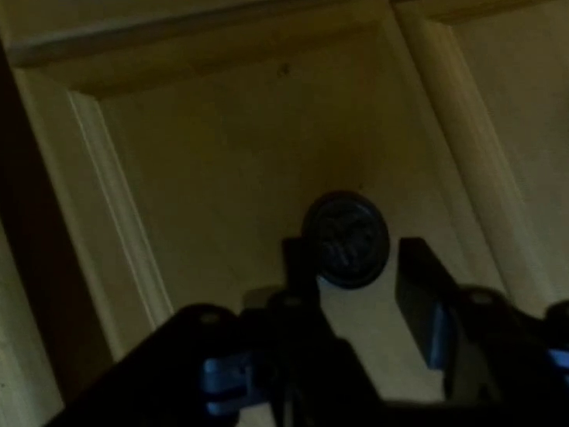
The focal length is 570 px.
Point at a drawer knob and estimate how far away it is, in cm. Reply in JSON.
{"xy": [346, 234], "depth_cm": 17.4}
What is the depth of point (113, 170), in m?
0.176
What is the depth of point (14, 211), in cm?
16.9
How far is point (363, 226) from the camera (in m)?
0.175
